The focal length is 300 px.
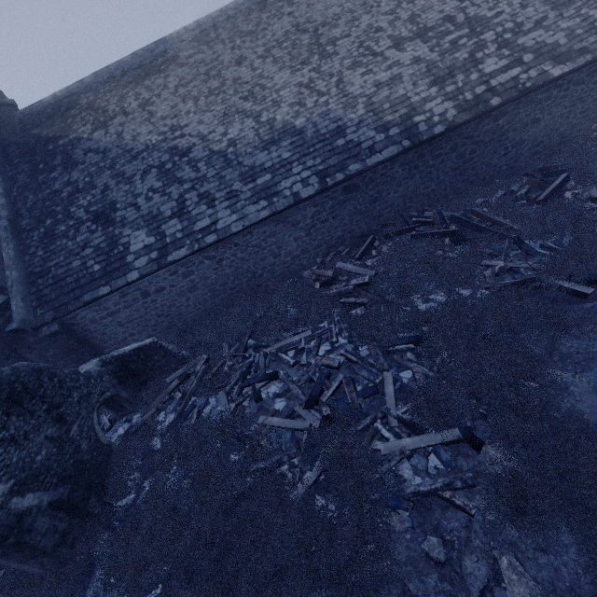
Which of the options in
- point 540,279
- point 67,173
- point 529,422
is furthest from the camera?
point 67,173

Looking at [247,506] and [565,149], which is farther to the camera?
[565,149]

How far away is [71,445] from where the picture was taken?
23.2 ft

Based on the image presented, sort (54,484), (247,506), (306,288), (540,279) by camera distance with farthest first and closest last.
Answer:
(306,288)
(540,279)
(54,484)
(247,506)

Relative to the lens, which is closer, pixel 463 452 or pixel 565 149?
pixel 463 452

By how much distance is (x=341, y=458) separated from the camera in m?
5.86

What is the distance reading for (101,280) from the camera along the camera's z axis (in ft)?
34.8

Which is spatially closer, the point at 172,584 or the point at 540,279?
the point at 172,584

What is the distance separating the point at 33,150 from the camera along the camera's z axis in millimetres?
11969

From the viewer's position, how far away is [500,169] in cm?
1131

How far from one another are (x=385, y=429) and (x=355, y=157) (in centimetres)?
855

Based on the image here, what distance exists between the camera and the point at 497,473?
4902 mm

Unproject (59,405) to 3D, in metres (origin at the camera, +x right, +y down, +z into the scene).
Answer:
(-5.72, 2.56, 7.14)

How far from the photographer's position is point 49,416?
685 cm

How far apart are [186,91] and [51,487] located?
13.1 m

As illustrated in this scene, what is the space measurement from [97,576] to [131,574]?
2.48 ft

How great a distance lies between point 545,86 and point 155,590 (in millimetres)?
17008

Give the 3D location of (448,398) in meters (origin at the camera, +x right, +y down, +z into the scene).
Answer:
(2.89, 1.93, 5.76)

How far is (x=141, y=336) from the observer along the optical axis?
11930 millimetres

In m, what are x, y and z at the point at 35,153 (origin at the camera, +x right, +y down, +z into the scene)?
(-10.49, -5.80, 11.93)

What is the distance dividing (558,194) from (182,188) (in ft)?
41.1

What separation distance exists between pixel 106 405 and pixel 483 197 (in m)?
14.5

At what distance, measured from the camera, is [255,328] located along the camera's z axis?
10117mm
